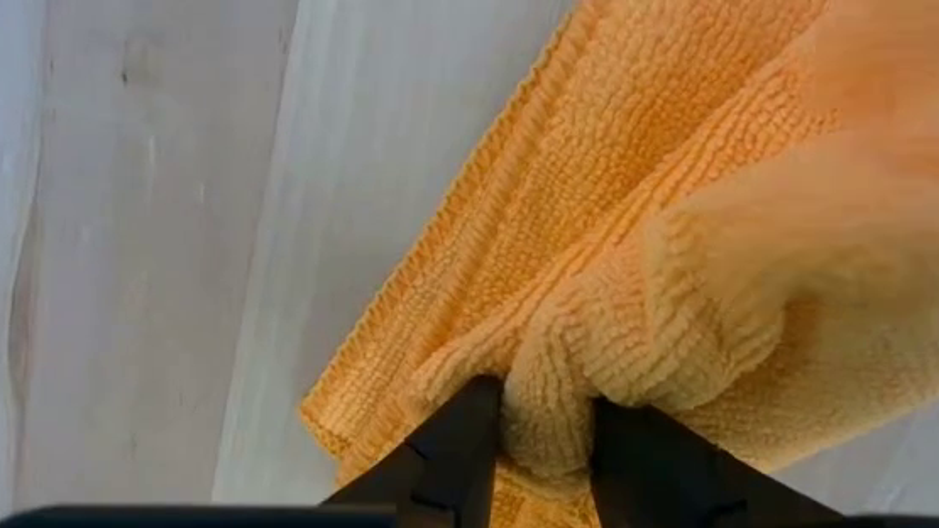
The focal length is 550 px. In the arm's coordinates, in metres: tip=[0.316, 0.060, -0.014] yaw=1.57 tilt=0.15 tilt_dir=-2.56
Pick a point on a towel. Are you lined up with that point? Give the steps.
Towel: pixel (724, 244)
Spot straight below the gripper: (546, 405)
Offset right in the image: about 0.029 m
Offset up in the image: about 0.033 m
Image right, in the arm's axes = (cos(yaw), sin(yaw)) = (cos(1.57), sin(1.57)) = (0.001, 1.000)
Image up, in the arm's axes = (-sin(yaw), cos(yaw)) = (-1.000, 0.001)
Move = offset right * image right + offset up * image up = 0.029 * (0.001, 1.000) + 0.033 * (-1.000, 0.001) = (-0.033, 0.029) m
Target = tip + move = (0.316, 0.060) + (-0.033, 0.029) = (0.283, 0.089) m
Distance to move = sqrt((-0.033)^2 + 0.029^2) = 0.044 m
Lined up (within 0.02 m)? 0.044 >= 0.02, so no
